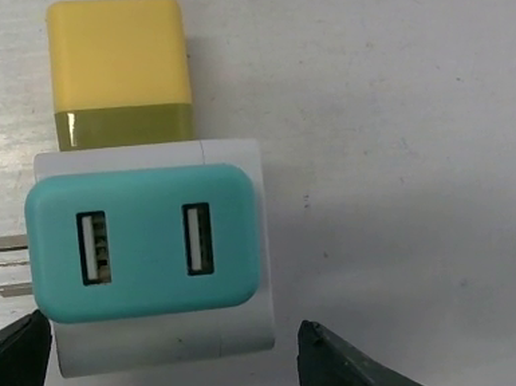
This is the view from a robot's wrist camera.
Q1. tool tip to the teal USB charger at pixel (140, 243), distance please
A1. About 4.5 cm straight-line.

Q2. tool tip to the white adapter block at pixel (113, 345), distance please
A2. About 1.9 cm straight-line.

